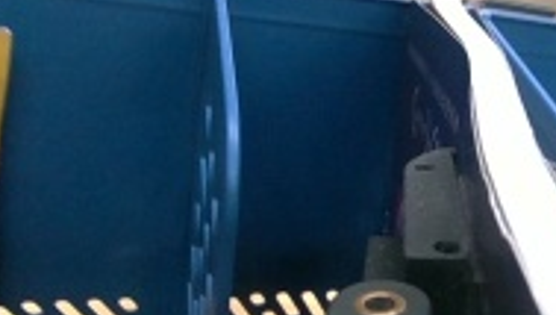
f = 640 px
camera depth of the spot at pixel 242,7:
19.2 cm
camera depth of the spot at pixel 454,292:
7.9 cm
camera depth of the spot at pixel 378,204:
24.4 cm
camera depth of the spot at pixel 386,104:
21.7 cm
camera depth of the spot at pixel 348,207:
24.4 cm
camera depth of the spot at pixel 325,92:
21.2 cm
